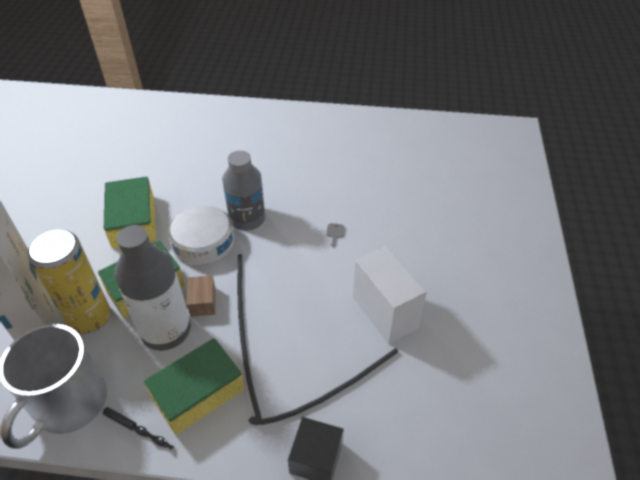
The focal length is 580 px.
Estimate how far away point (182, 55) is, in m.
2.352
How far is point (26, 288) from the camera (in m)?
0.614
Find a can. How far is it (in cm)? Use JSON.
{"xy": [70, 280], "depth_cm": 62.1}
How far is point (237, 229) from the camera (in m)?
0.810
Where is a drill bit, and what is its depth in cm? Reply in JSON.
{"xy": [135, 427], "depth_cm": 60.9}
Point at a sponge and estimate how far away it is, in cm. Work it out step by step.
Pixel: (128, 207)
Opposite edges: (104, 215), (154, 208)
Span in the image = √((154 - 104)² + (215 - 208)²) = 50 px
Physical span ≈ 6.5 cm
Distance = focal length × physical span / span in the image = 580 × 6.5 / 50 = 75.4 cm
